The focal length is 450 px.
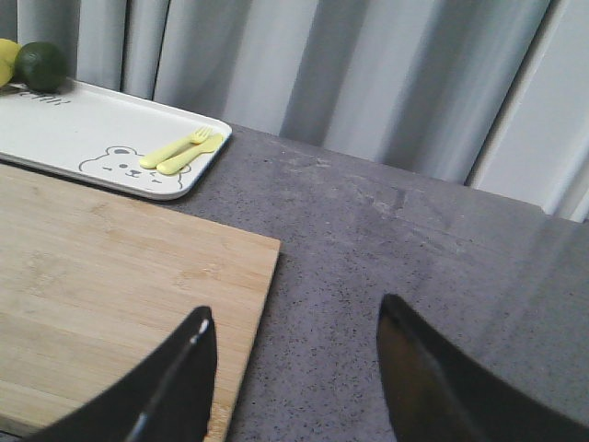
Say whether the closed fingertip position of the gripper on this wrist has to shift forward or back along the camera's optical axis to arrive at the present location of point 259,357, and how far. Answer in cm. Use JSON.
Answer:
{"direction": "forward", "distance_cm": 21.9}

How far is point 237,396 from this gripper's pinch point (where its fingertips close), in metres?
0.21

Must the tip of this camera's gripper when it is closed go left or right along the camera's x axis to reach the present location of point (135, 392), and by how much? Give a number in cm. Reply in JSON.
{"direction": "left", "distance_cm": 2.9}

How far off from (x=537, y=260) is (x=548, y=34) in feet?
1.04

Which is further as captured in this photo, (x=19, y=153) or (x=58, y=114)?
(x=58, y=114)

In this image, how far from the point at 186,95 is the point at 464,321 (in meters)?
0.57

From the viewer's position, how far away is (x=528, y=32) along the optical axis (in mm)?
653

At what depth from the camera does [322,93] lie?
743mm

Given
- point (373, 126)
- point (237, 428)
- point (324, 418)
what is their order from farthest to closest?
point (373, 126) > point (324, 418) > point (237, 428)

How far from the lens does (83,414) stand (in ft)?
0.23

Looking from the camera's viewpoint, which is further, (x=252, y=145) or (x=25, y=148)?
(x=252, y=145)

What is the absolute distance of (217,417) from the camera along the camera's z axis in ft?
0.88

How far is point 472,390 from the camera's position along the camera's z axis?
71 mm

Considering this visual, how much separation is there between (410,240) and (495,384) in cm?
48.8

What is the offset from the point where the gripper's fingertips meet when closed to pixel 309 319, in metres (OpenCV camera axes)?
(0.012, 0.061, 0.266)

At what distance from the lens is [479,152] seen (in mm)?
747

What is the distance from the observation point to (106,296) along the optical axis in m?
0.33

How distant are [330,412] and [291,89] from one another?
551 millimetres

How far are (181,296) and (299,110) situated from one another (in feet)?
1.59

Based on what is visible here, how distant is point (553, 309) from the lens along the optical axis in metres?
0.49

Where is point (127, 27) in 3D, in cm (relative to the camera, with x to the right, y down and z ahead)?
(-26.1, -29.1, 72.7)

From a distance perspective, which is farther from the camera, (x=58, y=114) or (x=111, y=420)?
(x=58, y=114)

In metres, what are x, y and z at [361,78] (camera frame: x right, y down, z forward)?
(0.111, -0.210, 0.724)

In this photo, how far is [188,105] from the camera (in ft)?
2.58

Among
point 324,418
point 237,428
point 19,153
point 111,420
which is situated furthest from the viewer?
point 19,153

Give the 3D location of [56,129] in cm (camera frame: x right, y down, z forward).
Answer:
(-29.6, -10.2, 57.6)

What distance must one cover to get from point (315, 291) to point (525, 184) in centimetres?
48.2
